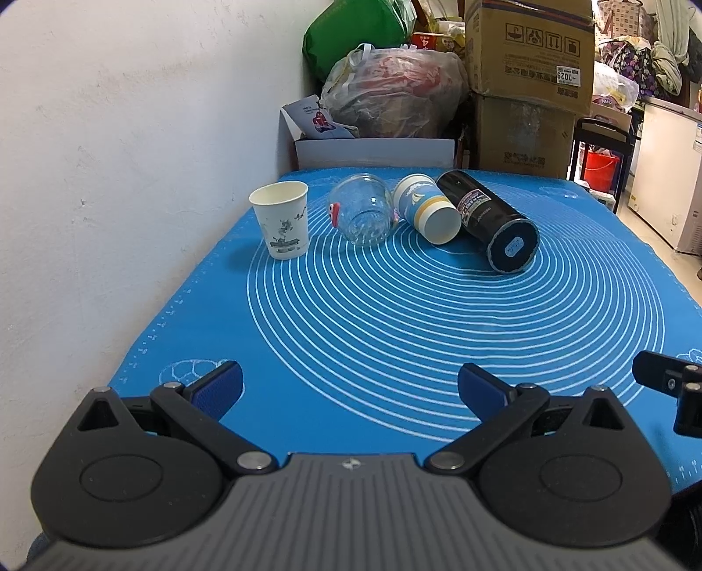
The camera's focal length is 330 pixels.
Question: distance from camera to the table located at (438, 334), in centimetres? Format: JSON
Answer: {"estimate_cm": 27.6}

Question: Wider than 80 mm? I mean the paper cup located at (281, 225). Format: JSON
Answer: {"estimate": false}

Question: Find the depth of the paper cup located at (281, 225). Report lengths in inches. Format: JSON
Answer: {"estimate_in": 14.2}

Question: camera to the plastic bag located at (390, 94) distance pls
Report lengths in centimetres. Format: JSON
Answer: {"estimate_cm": 66.2}

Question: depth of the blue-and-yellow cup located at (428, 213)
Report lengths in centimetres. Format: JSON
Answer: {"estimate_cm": 36.8}

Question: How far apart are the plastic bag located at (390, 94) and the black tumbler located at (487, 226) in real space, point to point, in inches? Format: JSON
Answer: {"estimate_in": 20.0}

